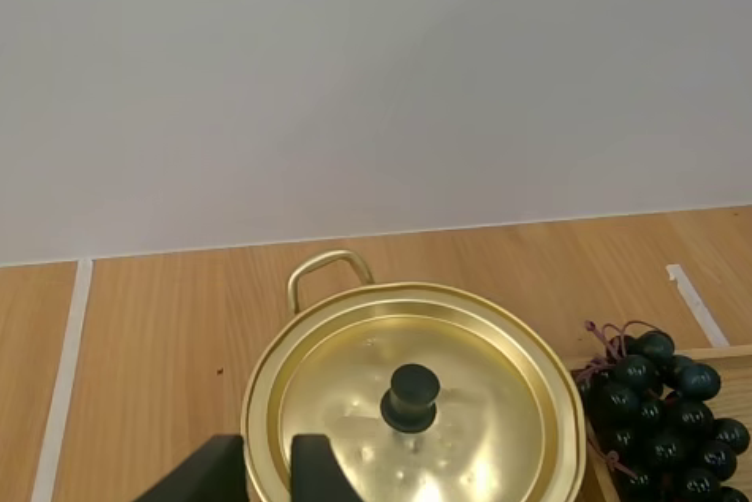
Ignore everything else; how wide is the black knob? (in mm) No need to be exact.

Approx. 24 millimetres

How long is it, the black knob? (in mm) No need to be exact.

Approx. 33 millimetres

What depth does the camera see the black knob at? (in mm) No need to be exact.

Approx. 287 millimetres

